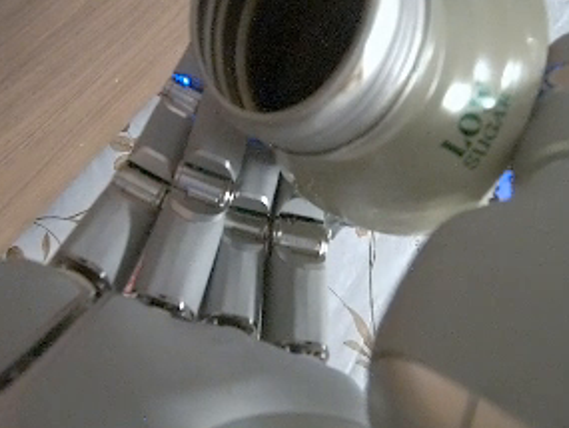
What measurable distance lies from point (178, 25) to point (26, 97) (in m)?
0.17

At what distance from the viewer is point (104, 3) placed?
0.981 feet

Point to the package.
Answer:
[374,51]

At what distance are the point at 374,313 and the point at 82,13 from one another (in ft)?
1.14

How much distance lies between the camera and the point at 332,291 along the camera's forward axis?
17.37 inches

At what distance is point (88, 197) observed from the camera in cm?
41.1

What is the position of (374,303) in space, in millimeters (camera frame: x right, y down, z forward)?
(85, 81, 446)

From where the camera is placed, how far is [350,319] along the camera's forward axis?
43.8cm

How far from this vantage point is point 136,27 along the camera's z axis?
352mm

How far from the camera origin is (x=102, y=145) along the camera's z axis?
0.42 m

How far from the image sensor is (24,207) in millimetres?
365

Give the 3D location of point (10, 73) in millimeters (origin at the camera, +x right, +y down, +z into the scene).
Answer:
(-171, -81, 259)

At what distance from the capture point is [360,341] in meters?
0.43

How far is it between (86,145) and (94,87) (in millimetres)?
64
